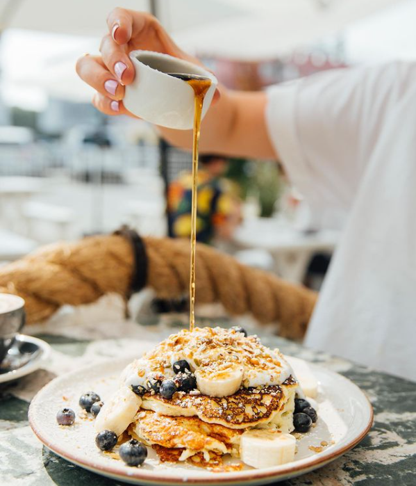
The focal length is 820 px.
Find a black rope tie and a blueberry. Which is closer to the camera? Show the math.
Black rope tie: at (137, 258), depth: about 98.0 cm
Blueberry: at (133, 452), depth: about 54.2 cm
Comparison: 54.2 < 98.0
Closer: blueberry
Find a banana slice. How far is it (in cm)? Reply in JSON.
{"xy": [267, 448], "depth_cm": 54.2}
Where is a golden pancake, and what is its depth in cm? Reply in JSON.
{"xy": [229, 405], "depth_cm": 57.8}
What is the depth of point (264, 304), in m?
1.052
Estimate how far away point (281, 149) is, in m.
1.104
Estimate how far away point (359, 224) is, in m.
1.006
